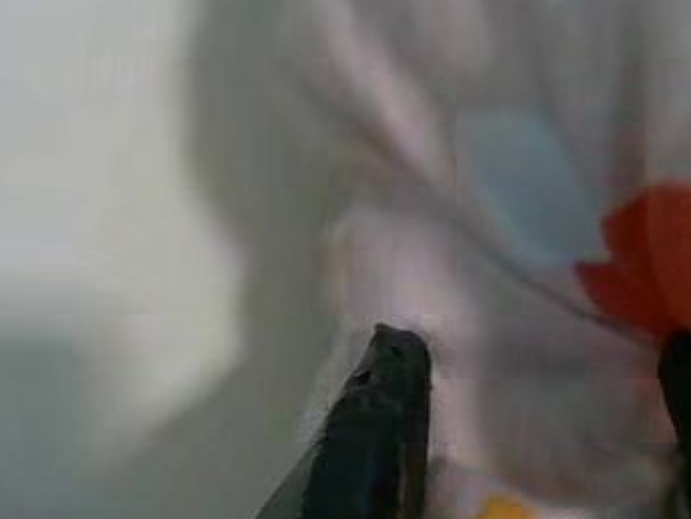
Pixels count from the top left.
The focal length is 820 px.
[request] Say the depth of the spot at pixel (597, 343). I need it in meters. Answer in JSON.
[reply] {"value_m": 0.104}
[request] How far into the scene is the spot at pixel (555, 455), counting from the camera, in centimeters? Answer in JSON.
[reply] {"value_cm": 10.2}
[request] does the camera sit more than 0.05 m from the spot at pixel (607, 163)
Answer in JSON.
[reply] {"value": true}
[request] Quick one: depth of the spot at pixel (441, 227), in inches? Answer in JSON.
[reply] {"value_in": 4.7}
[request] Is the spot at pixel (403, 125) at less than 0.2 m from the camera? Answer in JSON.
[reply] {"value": true}
